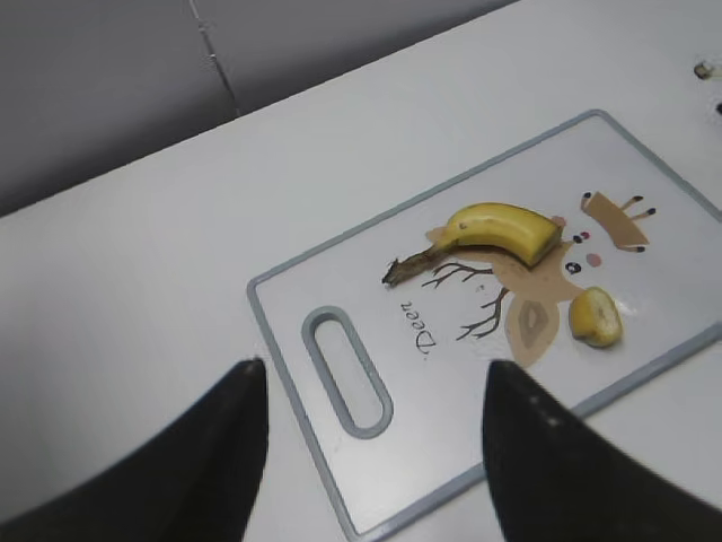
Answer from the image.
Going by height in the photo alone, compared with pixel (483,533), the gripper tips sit higher.
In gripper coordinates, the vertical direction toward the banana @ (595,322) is down.
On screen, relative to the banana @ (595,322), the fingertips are lower.
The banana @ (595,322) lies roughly 31.3 cm from the fingertips.
